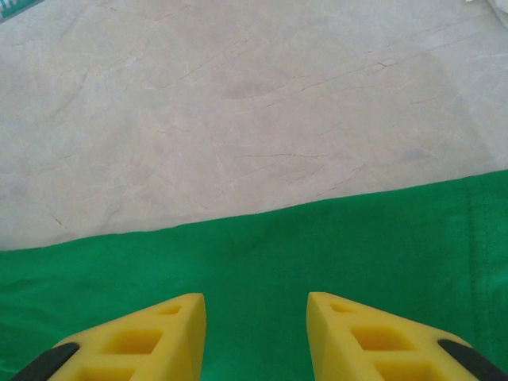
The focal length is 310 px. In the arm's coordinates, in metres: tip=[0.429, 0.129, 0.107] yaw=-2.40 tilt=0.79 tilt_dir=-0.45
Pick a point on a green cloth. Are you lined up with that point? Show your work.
Green cloth: pixel (417, 253)
Going straight down, the gripper lands at: (311, 292)
Error right in the picture ≈ 0.055 m
Error up in the picture ≈ 0.019 m
Picture right, in the arm's axes = (cos(yaw), sin(yaw)) = (cos(-2.40), sin(-2.40)) = (-0.737, -0.675)
Picture up, in the arm's axes = (-sin(yaw), cos(yaw)) = (0.675, -0.737)
Move = error right * picture right + error up * picture up = 0.055 * (-0.737, -0.675) + 0.019 * (0.675, -0.737) = (-0.028, -0.051) m
Target = tip + move = (0.429, 0.129) + (-0.028, -0.051) = (0.401, 0.078) m
Distance to move = sqrt((-0.028)^2 + (-0.051)^2) = 0.058 m
Lined up (within 0.02 m)? 0.058 >= 0.02, so no
